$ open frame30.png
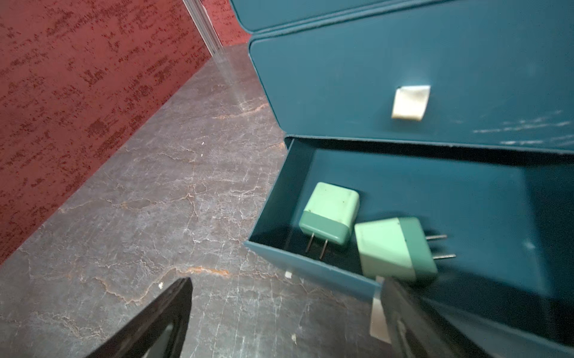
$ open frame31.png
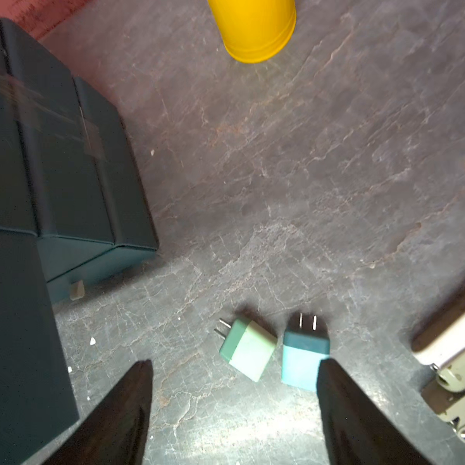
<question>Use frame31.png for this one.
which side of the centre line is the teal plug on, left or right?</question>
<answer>Right</answer>
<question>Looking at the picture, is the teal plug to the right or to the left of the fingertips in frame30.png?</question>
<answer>Right</answer>
